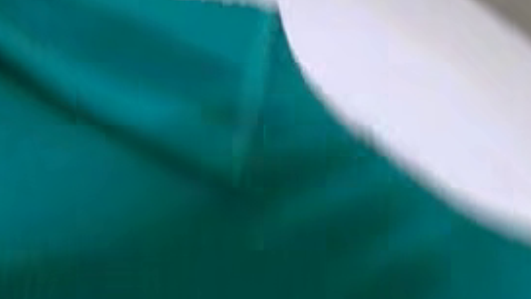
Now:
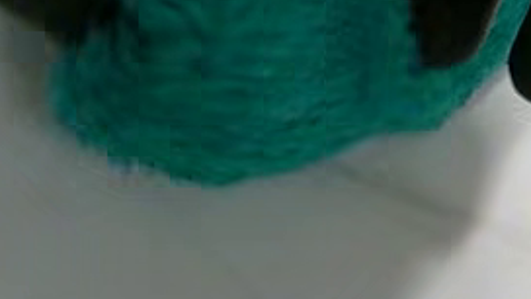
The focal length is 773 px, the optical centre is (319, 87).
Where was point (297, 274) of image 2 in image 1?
out of view
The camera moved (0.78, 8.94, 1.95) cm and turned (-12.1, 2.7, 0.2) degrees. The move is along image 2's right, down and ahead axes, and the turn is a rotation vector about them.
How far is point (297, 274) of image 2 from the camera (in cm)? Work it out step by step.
In image 1: out of view, so can't triangulate
Depth ≈ 11.7 cm
